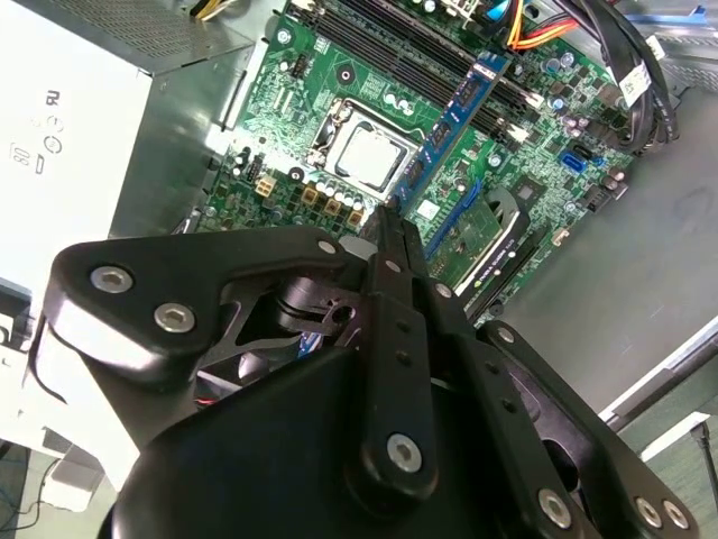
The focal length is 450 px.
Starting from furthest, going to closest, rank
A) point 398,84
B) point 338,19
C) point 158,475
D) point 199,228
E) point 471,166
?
point 199,228 → point 471,166 → point 398,84 → point 338,19 → point 158,475

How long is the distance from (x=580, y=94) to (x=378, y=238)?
0.21m

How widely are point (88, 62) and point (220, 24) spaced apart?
0.15 meters

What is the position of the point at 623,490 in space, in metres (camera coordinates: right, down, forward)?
(0.051, 0.043, 0.084)

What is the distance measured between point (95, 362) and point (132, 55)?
0.13m

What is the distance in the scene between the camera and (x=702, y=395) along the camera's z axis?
0.631 ft

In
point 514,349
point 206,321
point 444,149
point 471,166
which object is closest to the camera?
point 206,321

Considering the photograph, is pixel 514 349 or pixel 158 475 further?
pixel 514 349

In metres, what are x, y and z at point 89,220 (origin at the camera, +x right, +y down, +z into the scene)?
(-0.108, -0.018, 0.178)

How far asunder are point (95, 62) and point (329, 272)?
11.0cm

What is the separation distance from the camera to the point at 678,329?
20.1 centimetres

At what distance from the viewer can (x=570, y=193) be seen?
1.021ft

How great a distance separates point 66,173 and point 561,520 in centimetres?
18.9

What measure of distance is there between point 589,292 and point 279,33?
253mm

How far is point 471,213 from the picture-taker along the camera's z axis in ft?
0.96

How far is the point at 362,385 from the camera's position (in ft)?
0.25

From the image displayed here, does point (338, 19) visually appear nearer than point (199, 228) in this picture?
Yes

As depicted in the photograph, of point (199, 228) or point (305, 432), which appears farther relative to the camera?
point (199, 228)

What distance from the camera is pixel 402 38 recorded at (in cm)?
26.1

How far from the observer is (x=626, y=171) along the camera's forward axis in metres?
0.30

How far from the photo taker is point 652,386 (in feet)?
0.65

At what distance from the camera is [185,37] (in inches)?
8.18

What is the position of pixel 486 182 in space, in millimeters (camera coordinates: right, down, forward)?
(90, -58, 310)
